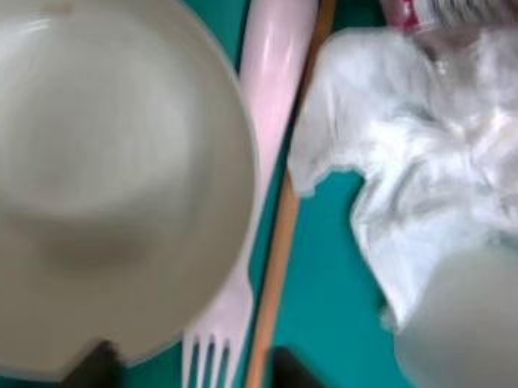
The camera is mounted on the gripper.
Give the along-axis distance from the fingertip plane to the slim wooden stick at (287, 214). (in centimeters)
8.5 centimeters

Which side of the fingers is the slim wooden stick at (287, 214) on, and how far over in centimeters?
3.5 centimeters to the right

